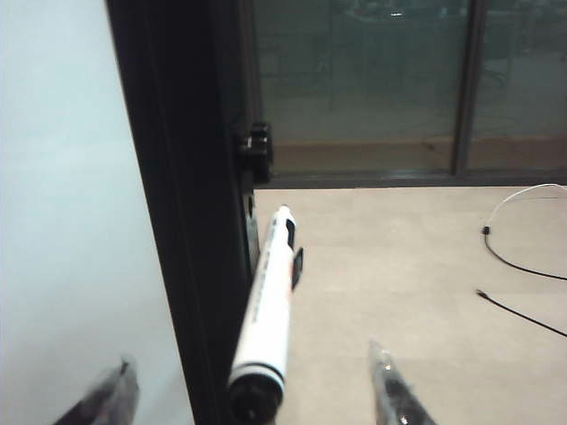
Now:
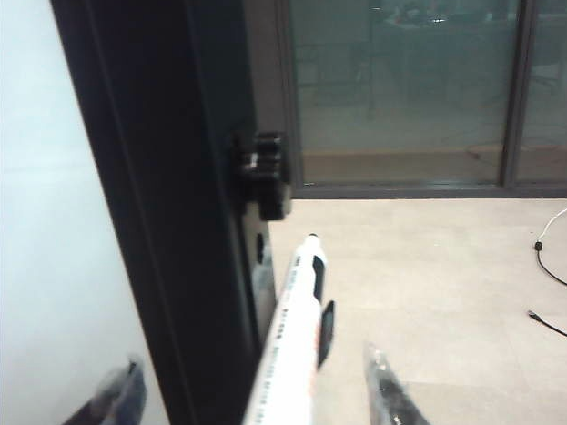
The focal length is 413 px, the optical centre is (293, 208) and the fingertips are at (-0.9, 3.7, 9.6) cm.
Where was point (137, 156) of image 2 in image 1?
[173, 139]
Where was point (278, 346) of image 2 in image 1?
[265, 273]
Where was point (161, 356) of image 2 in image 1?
[177, 299]
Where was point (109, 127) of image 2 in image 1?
[152, 118]
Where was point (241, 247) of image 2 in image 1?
[240, 203]
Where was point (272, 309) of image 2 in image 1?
[258, 255]
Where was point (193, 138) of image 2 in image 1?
[212, 126]
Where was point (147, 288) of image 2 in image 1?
[172, 238]
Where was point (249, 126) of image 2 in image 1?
[244, 118]
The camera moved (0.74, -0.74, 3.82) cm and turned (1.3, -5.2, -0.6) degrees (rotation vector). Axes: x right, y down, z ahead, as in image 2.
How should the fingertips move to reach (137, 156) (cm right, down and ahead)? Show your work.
Same point in image 1: (173, 139)
Lens distortion: small
Without the rotation = (173, 139) rotated by (-1.3, 5.2, 0.6) degrees = (214, 149)
Disparity in x = 214 - 137 = 77 px
Pixels from centre = 214 - 293 = -79 px
Depth = (focal length × move right - pixels from centre × move ahead) / disparity = (413 × 0.74 - (-79) × 3.82) / 77 = (305.62 - (-301.78)) / 77 = 607.4 / 77 = 7.9 cm
Right of the camera = (x - centre x) × depth / focal length = (137 - 293) × 7.9 / 413 = -3.0 cm
Down from the camera = (y - centre y) × depth / focal length = (156 - 208) × 7.9 / 413 = -1.0 cm
Offset = (right, down, depth) - fingertips = (-3.0, -1.0, 7.9) - (-0.9, 3.7, 9.6) = (-2.1, -4.7, -1.7) cm
Would the fingertips close on that exact spot? no
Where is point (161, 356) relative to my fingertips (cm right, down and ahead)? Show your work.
Same point in image 1: (177, 299)
Lens distortion: small
Without the rotation = (177, 299) rotated by (-1.3, 5.2, 0.6) degrees = (215, 306)
Disparity in x = 215 - 161 = 54 px
Pixels from centre = 215 - 293 = -78 px
Depth = (focal length × move right - pixels from centre × move ahead) / disparity = (413 × 0.74 - (-78) × 3.82) / 54 = (305.62 - (-297.96)) / 54 = 603.58 / 54 = 11.2 cm
Right of the camera = (x - centre x) × depth / focal length = (161 - 293) × 11.2 / 413 = -3.6 cm
Down from the camera = (y - centre y) × depth / focal length = (356 - 208) × 11.2 / 413 = 4.0 cm
Offset = (right, down, depth) - fingertips = (-3.6, 4.0, 11.2) - (-0.9, 3.7, 9.6) = (-2.7, 0.3, 1.6) cm
Would the fingertips close on that exact spot? maybe
